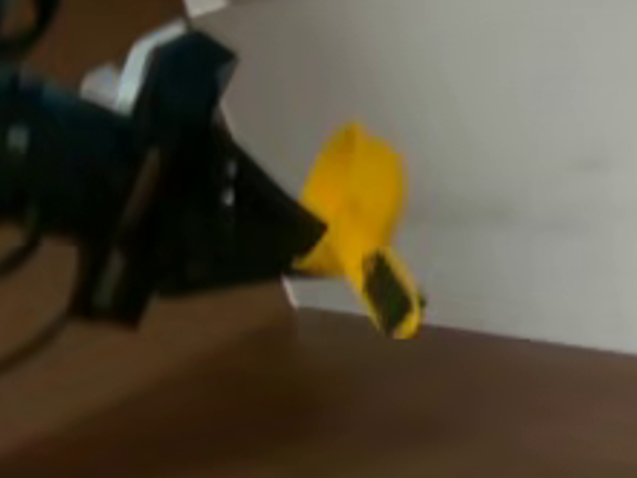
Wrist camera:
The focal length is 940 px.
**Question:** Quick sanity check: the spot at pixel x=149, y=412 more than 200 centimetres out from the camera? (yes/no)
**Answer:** No

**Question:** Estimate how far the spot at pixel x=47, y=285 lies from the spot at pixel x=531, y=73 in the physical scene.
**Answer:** 55.0 centimetres

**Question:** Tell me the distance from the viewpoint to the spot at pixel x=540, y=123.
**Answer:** 77.2 centimetres

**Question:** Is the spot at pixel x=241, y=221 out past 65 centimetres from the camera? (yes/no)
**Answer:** No

